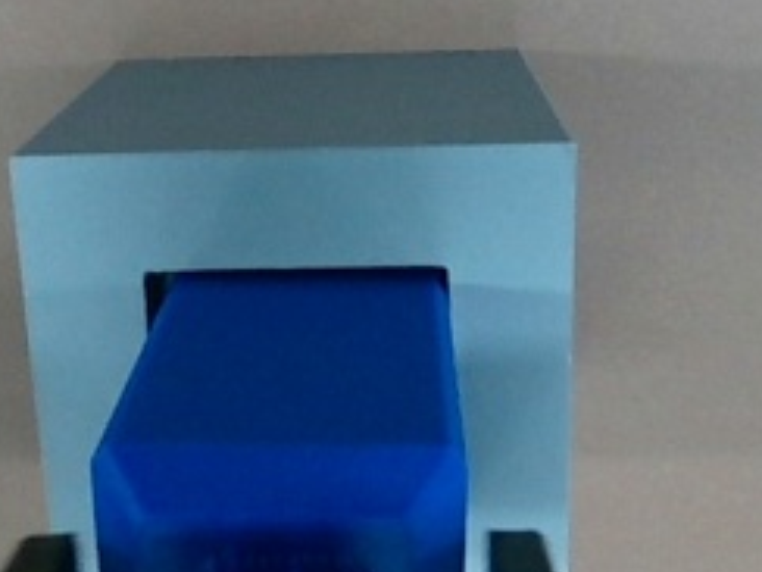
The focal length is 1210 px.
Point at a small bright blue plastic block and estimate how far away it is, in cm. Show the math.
Position in the image: (279, 457)
Edges: (99, 536), (464, 528)
Size in pixels = √((464 − 99)² + (536 − 528)²) = 365 px
Actual size ≈ 4.5 cm
Depth = focal length × actual size / size in pixels = 1210 × 4.5 / 365 = 14.9 cm
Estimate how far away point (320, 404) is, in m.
0.16
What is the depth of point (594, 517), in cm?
29.6
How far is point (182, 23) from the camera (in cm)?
26.7
